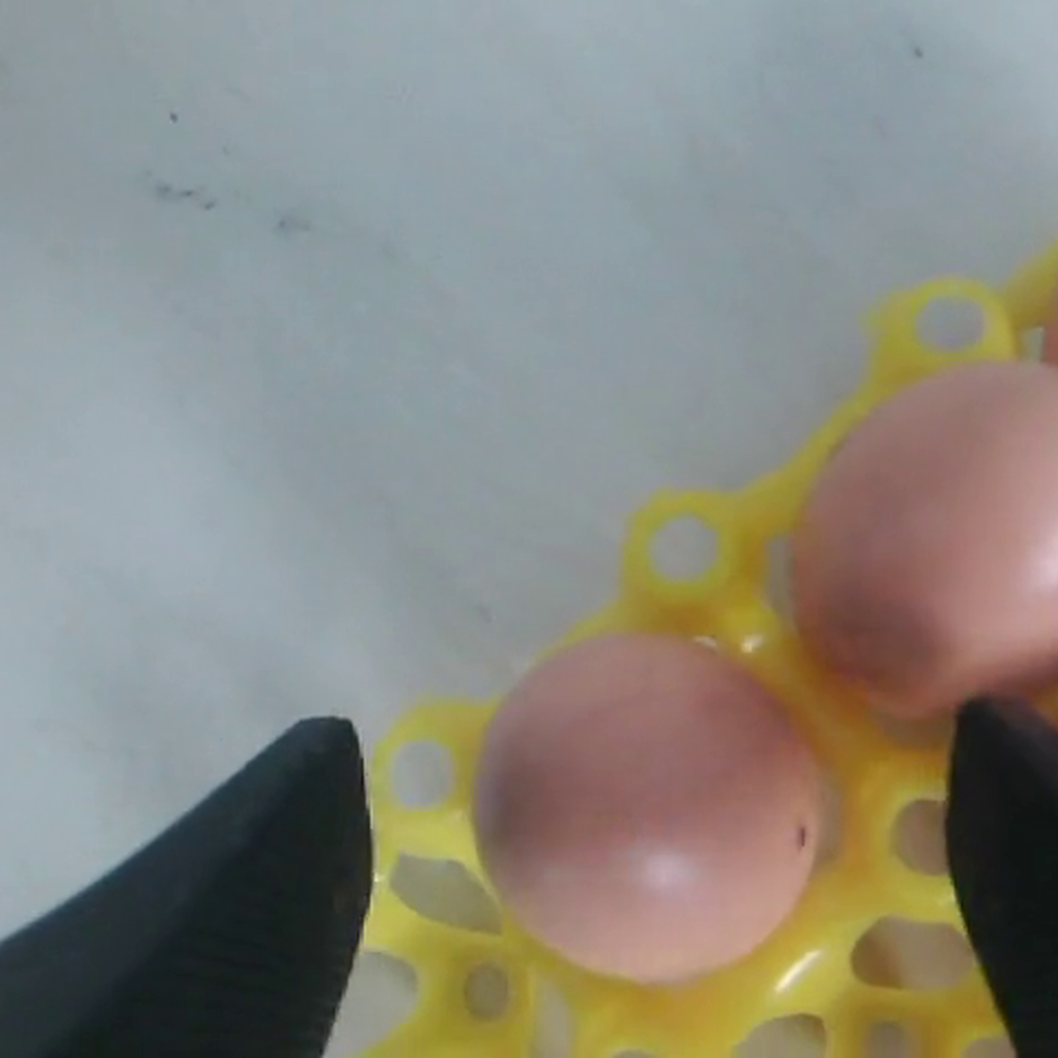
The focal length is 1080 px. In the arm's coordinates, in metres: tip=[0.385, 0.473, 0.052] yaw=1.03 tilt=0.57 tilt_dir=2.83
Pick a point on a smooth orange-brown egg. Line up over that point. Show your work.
Smooth orange-brown egg: pixel (649, 803)
Spot straight below the gripper: (659, 788)
Error right in the picture ~ -0.001 m
Error up in the picture ~ -0.002 m
Picture right, in the arm's axes = (cos(yaw), sin(yaw)) = (cos(1.03), sin(1.03)) = (0.515, 0.857)
Picture up, in the arm's axes = (-sin(yaw), cos(yaw)) = (-0.857, 0.515)
Move = error right * picture right + error up * picture up = -0.001 * (0.515, 0.857) + (-0.002) * (-0.857, 0.515) = (0.001, -0.002) m
Target = tip + move = (0.385, 0.473) + (0.001, -0.002) = (0.386, 0.471) m
Length of the move = sqrt(0.001**2 + (-0.002)**2) = 0.002 m
Lined up before moving (within 0.02 m)? 0.002 < 0.02, so yes
